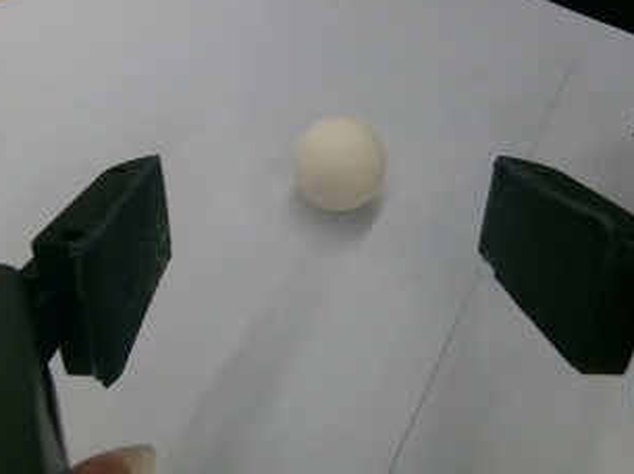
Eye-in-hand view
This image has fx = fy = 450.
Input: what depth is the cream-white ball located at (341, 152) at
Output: About 0.176 meters
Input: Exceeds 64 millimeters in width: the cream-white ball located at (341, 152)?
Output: No
